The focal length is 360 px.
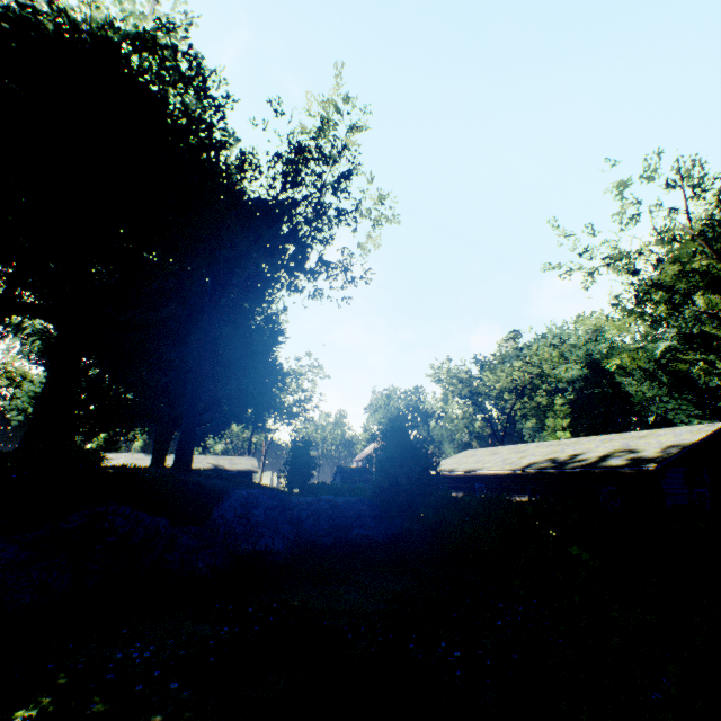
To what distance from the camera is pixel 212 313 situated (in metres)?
18.5

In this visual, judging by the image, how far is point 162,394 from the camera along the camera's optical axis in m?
35.6

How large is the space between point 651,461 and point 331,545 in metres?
14.4

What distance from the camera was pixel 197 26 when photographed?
74.7ft

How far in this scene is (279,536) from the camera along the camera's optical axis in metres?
12.5

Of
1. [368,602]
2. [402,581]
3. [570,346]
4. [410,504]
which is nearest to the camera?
[368,602]

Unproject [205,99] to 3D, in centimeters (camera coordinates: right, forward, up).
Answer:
(-896, 2086, 1509)

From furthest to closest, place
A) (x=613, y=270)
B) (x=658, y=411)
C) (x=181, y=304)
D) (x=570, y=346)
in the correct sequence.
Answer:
(x=570, y=346), (x=658, y=411), (x=181, y=304), (x=613, y=270)

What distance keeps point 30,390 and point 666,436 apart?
50.4 metres

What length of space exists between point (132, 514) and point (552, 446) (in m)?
25.5

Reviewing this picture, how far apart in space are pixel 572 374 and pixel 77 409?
7811 cm

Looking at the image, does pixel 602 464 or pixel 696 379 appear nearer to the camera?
pixel 602 464

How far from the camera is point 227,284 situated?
62.7 feet

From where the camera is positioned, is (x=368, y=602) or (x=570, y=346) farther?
(x=570, y=346)

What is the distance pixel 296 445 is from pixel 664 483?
102 feet

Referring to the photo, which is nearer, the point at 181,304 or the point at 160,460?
the point at 181,304

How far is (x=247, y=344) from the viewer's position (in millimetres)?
34688

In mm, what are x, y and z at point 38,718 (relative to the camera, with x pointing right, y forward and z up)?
(-4050, 4539, -4504)

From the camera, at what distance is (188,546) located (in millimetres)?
11578

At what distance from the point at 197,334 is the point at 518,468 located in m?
28.5

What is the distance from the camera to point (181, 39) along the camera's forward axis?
21.6m

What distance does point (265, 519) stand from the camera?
12789 millimetres

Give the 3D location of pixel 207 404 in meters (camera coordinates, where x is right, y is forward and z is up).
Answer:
(-16.83, 39.75, -4.91)
